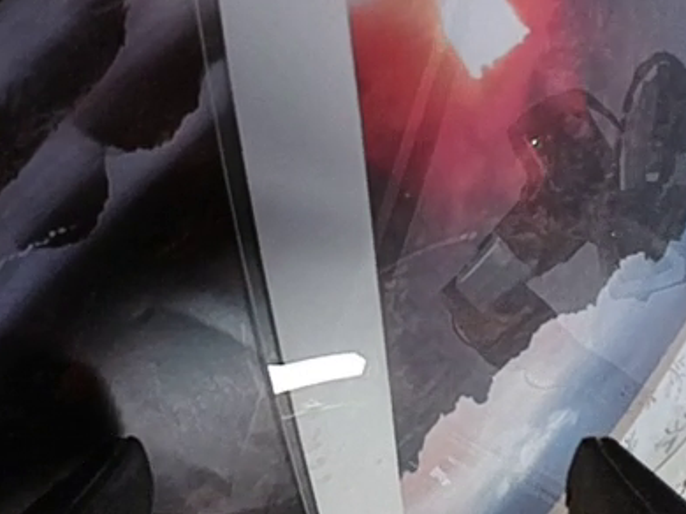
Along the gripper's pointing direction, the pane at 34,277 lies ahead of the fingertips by 1 centimetre.
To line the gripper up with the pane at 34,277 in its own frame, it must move 3 centimetres up.
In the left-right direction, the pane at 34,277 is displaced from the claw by 5 centimetres to the left.
